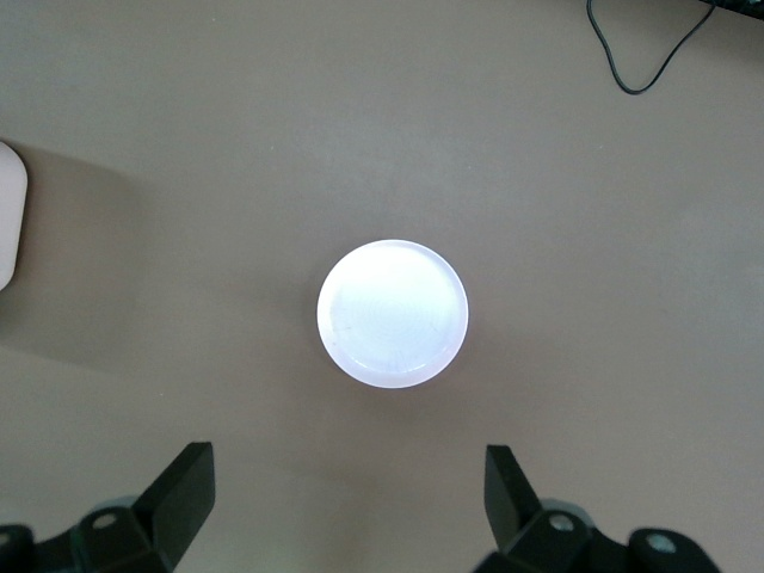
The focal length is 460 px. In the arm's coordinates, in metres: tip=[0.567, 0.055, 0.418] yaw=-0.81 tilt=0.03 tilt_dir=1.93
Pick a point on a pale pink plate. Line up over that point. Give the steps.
Pale pink plate: at (393, 314)
Spot straight below the gripper: (381, 301)
Offset right in the image ≈ 0.015 m
Offset up in the image ≈ -0.018 m
Image right, in the arm's axes = (cos(yaw), sin(yaw)) = (cos(-0.81), sin(-0.81)) = (0.689, -0.724)
Image up, in the arm's axes = (-sin(yaw), cos(yaw)) = (0.724, 0.689)
Move = offset right × image right + offset up × image up = 0.015 × (0.689, -0.724) + (-0.018) × (0.724, 0.689) = (-0.003, -0.023) m
Goal = tip + move = (0.567, 0.055) + (-0.003, -0.023) = (0.564, 0.032) m
Length of the move = √((-0.003)² + (-0.023)²) = 0.023 m
Already lined up (within 0.02 m)? 0.023 ≥ 0.02, so no
